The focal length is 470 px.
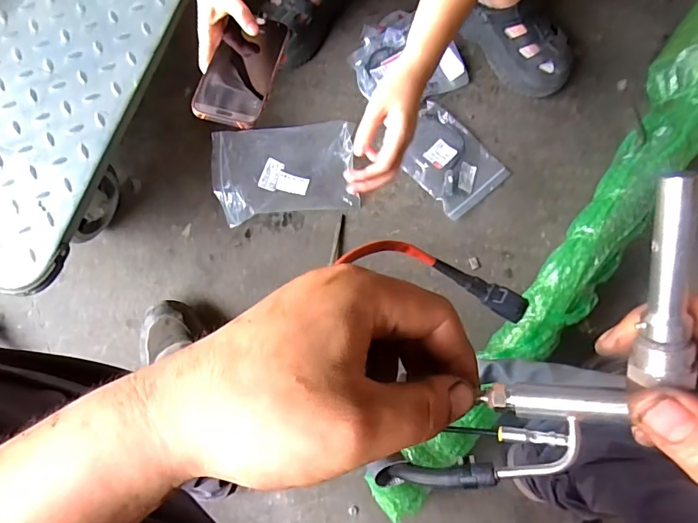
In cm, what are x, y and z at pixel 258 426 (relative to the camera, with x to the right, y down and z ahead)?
(-3.2, 5.8, 16.1)

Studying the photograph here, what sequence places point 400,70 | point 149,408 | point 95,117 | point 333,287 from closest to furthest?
point 149,408 → point 333,287 → point 400,70 → point 95,117

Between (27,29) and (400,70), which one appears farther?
(27,29)

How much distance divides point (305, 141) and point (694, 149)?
1.886ft

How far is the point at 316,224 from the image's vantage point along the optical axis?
0.76m

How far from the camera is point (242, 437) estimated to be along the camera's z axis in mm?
161

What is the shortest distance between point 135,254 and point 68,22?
33.8 centimetres

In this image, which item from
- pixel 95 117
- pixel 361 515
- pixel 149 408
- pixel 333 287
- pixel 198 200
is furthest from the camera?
pixel 198 200

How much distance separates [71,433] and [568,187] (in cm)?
82.4

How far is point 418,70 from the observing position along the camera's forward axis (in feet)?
1.70

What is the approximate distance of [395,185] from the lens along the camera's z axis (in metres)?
0.79

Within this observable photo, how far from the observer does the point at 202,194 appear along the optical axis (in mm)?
759

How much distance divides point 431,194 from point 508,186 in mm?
138

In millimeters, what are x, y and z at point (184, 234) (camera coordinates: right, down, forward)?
(-268, -44, 739)

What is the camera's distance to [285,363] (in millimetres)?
170

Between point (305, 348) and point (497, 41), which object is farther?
point (497, 41)

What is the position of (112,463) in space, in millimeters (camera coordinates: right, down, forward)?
(-81, 69, 154)

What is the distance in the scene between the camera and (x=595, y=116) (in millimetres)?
858

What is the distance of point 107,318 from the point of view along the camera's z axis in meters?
0.70

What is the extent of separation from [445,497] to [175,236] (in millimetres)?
573

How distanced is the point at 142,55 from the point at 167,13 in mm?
72

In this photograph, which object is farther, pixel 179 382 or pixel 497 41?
pixel 497 41
